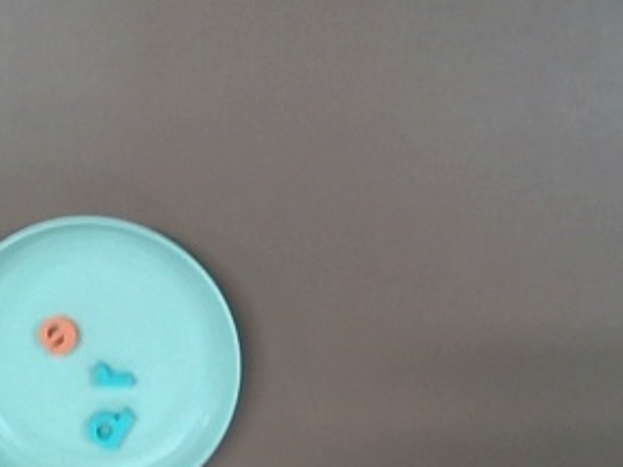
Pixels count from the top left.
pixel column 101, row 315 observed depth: 549 mm
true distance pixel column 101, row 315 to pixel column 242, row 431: 128 mm
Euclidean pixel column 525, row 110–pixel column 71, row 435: 380 mm
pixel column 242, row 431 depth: 574 mm
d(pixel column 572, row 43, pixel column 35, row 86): 358 mm
